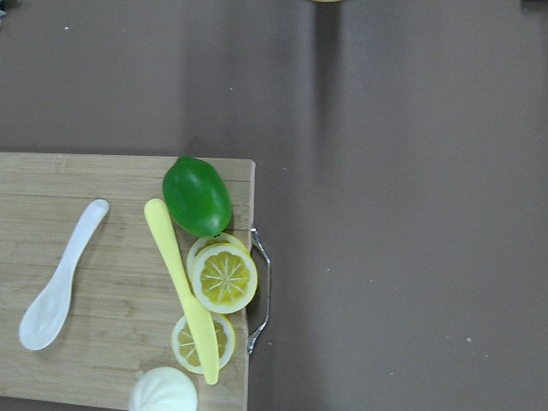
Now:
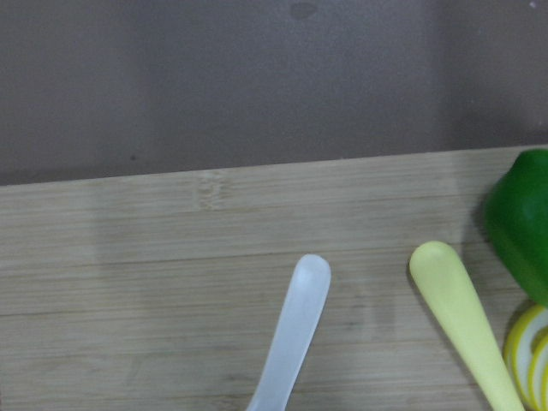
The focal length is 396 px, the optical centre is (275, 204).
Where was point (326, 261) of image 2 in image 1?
[108, 202]
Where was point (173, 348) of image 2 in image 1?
[34, 240]
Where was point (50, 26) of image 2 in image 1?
[4, 76]
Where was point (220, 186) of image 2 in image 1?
[65, 161]
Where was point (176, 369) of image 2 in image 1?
[34, 250]
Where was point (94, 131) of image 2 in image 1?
[17, 129]
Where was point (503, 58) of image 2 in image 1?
[215, 113]
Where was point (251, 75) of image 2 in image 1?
[94, 109]
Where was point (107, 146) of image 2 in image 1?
[22, 137]
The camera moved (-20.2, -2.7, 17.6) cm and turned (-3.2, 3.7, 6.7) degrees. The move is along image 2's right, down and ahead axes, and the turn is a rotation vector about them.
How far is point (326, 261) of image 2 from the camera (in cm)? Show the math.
Same point in image 1: (108, 202)
Lens distortion: small
Corrected for the turn = (108, 202) rotated by (3.2, -3.7, -6.7) degrees = (77, 201)
Shift in x = 77 − 326 = -249 px
Pixels from centre = 77 − 275 = -198 px
Depth = (focal length × move right − pixels from centre × move ahead) ÷ shift = (396 × (-20.2) − (-198) × 17.6) ÷ (-249) = (-7999.2 − (-3484.8)) ÷ (-249) = -4514.4 ÷ (-249) = 18.1 cm
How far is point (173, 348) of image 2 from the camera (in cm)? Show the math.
Same point in image 1: (34, 240)
Lens distortion: small
Corrected for the turn = (34, 240) rotated by (3.2, -3.7, -6.7) degrees = (4, 249)
Shift in x = 4 − 173 = -169 px
Pixels from centre = 4 − 275 = -271 px
Depth = (focal length × move right − pixels from centre × move ahead) ÷ shift = (396 × (-20.2) − (-271) × 17.6) ÷ (-169) = (-7999.2 − (-4769.6)) ÷ (-169) = -3229.6 ÷ (-169) = 19.1 cm
